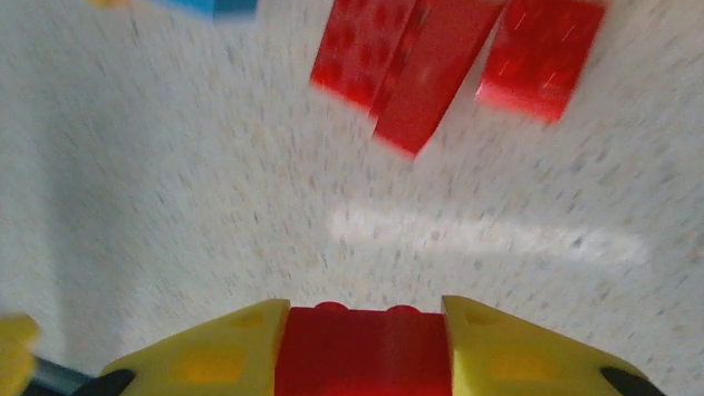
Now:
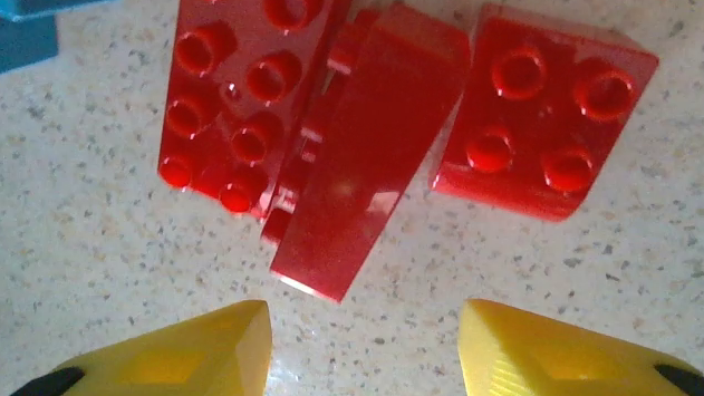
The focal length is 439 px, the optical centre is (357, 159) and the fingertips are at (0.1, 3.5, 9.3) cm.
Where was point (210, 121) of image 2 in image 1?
[348, 47]
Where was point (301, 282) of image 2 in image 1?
[391, 141]
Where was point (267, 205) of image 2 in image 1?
[374, 98]
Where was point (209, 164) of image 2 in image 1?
[343, 74]
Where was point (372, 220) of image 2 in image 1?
[438, 97]
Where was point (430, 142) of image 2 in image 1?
[474, 47]
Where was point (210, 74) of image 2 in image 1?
[353, 16]
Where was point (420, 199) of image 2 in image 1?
[470, 114]
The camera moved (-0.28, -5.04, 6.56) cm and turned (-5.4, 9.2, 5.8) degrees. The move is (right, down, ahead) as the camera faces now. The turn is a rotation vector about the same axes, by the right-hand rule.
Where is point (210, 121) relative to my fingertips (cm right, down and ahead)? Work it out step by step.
Match in image 1: (348, 47)
Lens distortion: small
With the camera's turn undone = (348, 47) rotated by (5.4, -9.2, -5.8) degrees = (261, 4)
Disparity in y = 4 - 121 = -117 px
Pixels from centre = 4 - 159 = -155 px
Depth = (focal length * move down - pixels from centre * move ahead) / disparity = (439 * (-5.04) - (-155) * 6.56) / (-117) = (-2212.56 - (-1016.8)) / (-117) = -1195.76 / (-117) = 10.2 cm
Right of the camera = (x - centre x) * depth / focal length = (210 - 357) * 10.2 / 439 = -3.4 cm
Down from the camera = (y - centre y) * depth / focal length = (121 - 159) * 10.2 / 439 = -0.9 cm
Offset = (right, down, depth) - fingertips = (-3.4, -0.9, 10.2) - (0.1, 3.5, 9.3) = (-3.5, -4.4, 0.9) cm
Is that point where the fingertips would close? no
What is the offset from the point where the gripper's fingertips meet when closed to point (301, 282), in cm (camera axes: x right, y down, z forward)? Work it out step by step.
Match in image 1: (391, 141)
Lens distortion: small
With the camera's turn undone = (391, 141) rotated by (5.4, -9.2, -5.8) degrees = (316, 99)
Disparity in y = 99 - 282 = -183 px
Pixels from centre = 99 - 159 = -60 px
Depth = (focal length * move down - pixels from centre * move ahead) / disparity = (439 * (-5.04) - (-60) * 6.56) / (-183) = (-2212.56 - (-393.6)) / (-183) = -1818.96 / (-183) = 9.9 cm
Right of the camera = (x - centre x) * depth / focal length = (301 - 357) * 9.9 / 439 = -1.3 cm
Down from the camera = (y - centre y) * depth / focal length = (282 - 159) * 9.9 / 439 = 2.8 cm
Offset = (right, down, depth) - fingertips = (-1.3, 2.8, 9.9) - (0.1, 3.5, 9.3) = (-1.4, -0.7, 0.6) cm
Is that point where the fingertips would close? maybe
